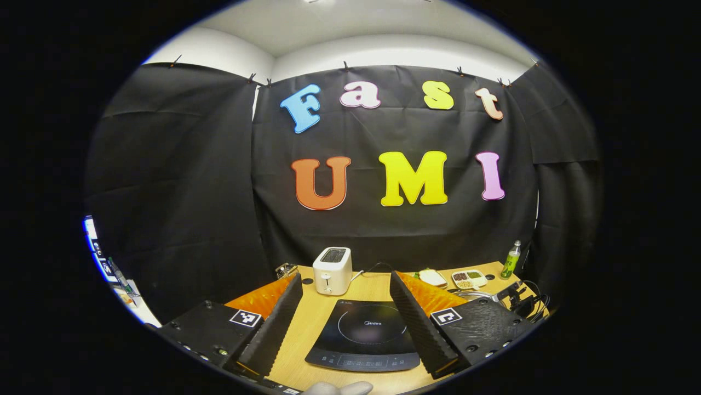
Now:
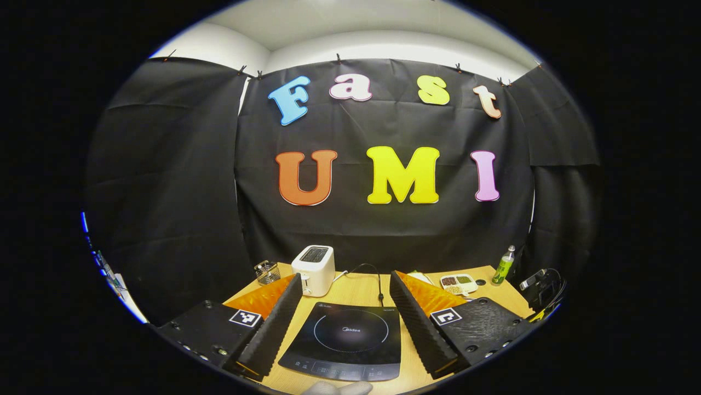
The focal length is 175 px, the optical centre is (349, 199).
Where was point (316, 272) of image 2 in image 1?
[337, 272]
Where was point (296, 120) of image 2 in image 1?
[309, 128]
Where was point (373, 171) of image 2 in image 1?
[385, 176]
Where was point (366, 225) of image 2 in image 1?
[380, 226]
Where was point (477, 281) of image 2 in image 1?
[487, 275]
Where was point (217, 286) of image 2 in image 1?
[236, 290]
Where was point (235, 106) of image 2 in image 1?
[248, 114]
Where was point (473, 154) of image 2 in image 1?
[478, 156]
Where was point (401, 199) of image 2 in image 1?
[412, 201]
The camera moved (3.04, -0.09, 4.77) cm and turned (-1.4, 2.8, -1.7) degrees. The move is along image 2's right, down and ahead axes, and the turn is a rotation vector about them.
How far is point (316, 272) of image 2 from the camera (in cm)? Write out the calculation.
In image 1: (337, 272)
Lens distortion: too large to triangulate
Estimated depth: about 51.7 cm
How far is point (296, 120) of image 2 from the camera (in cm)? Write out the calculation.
In image 1: (309, 128)
Lens distortion: too large to triangulate
Estimated depth: about 80.1 cm
